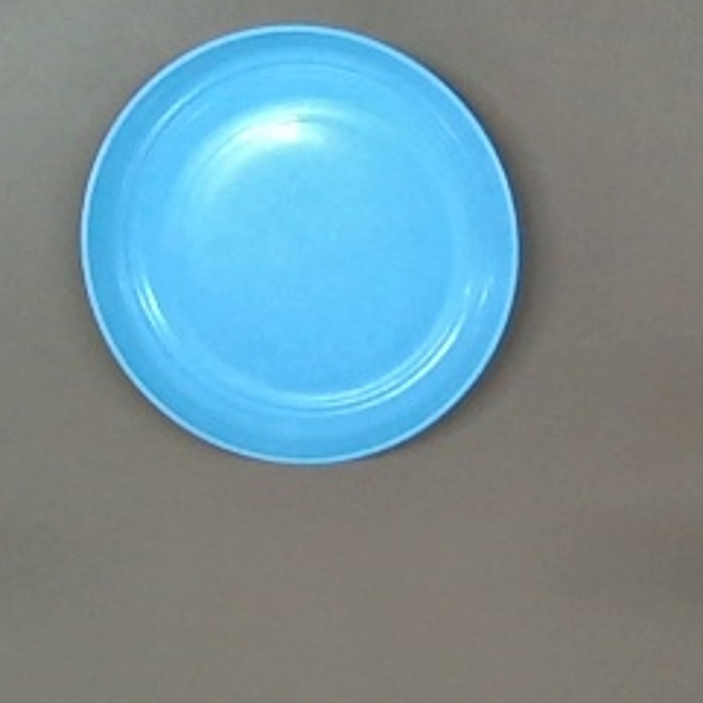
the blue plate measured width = 19.8 centimetres
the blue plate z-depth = 52.5 centimetres
